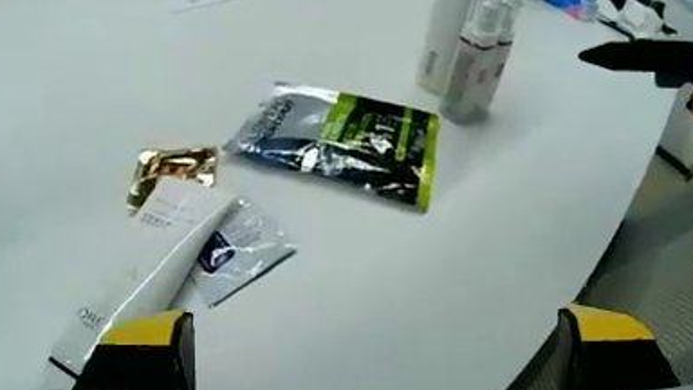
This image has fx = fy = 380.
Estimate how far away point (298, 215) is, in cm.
25.0
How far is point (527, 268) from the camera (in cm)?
24.1
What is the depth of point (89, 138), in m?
0.268
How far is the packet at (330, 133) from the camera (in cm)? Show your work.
Actual size ≈ 15.7 cm
Edge pixels: (257, 112), (434, 163)
Apparent size = sqrt((434 - 257)^2 + (163 - 112)^2) = 184 px
Distance = focal length * actual size / apparent size = 380 * 15.7 / 184 = 32.4 cm
